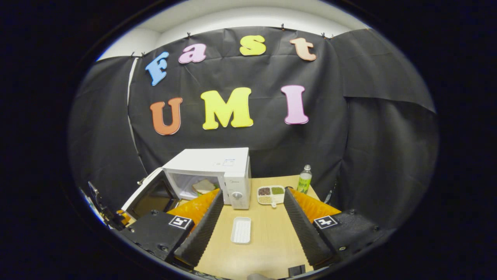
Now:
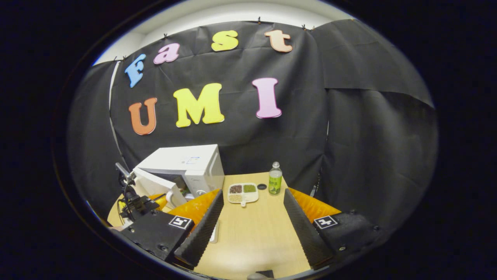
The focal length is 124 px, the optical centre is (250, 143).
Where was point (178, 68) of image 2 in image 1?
[205, 69]
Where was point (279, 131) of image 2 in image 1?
[304, 137]
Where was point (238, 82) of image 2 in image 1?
[267, 88]
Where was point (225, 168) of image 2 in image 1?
[252, 172]
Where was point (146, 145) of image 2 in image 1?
[168, 145]
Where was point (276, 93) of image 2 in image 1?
[303, 100]
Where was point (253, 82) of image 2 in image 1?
[282, 89]
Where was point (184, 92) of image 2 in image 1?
[212, 94]
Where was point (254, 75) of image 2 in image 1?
[282, 81]
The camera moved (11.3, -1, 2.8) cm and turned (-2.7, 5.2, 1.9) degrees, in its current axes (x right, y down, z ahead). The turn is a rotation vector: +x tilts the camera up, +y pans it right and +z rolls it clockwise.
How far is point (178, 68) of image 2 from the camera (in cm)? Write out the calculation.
Same point in image 1: (205, 69)
Lens distortion: too large to triangulate
Estimated depth ≈ 61.0 cm
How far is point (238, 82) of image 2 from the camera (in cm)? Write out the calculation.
Same point in image 1: (267, 88)
Lens distortion: too large to triangulate
Estimated depth ≈ 71.6 cm
